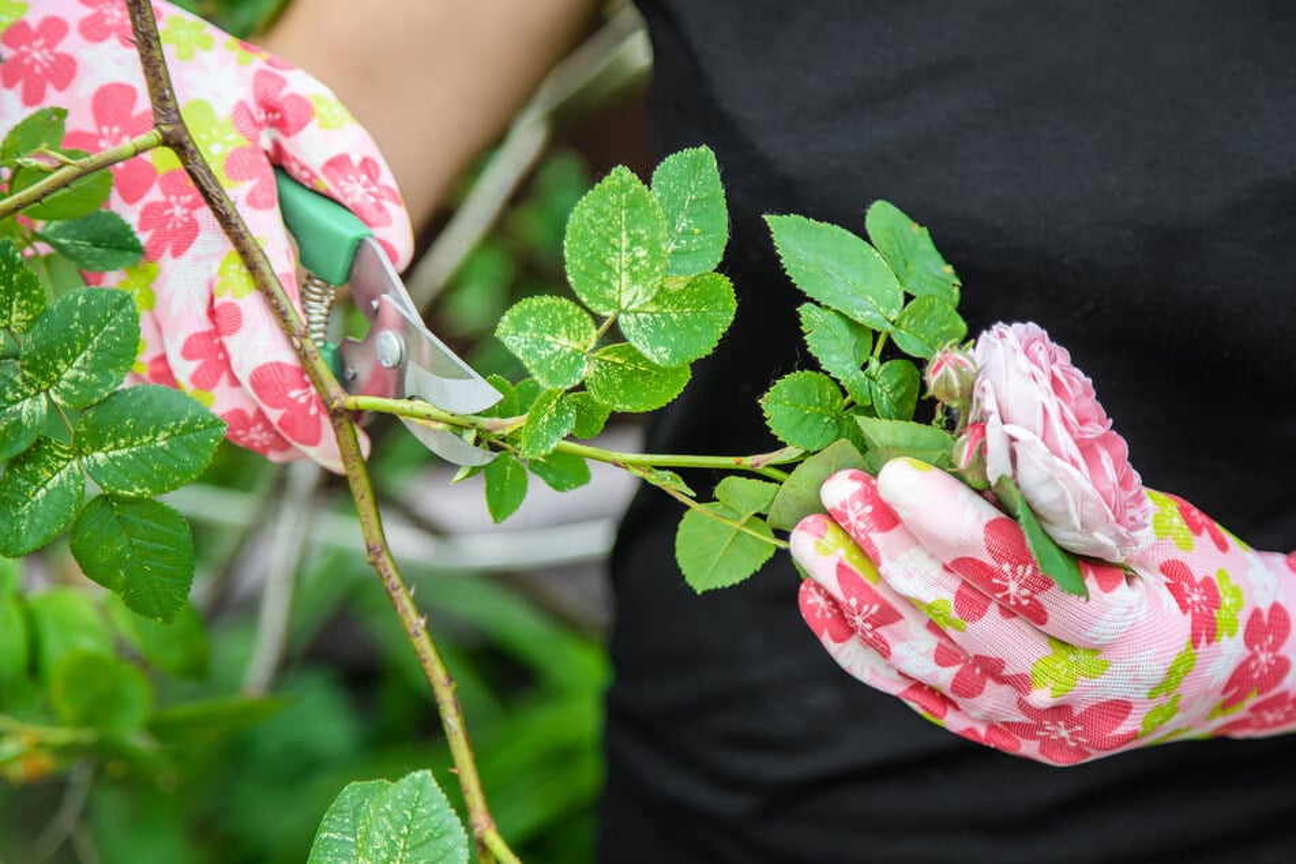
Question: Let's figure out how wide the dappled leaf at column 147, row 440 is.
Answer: 0.030 m.

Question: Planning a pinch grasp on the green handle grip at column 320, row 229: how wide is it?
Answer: 0.021 m.

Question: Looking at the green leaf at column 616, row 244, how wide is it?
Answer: 0.027 m.

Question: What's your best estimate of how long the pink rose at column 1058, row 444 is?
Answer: 0.073 m.

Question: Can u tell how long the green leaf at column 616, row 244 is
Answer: 0.039 m.

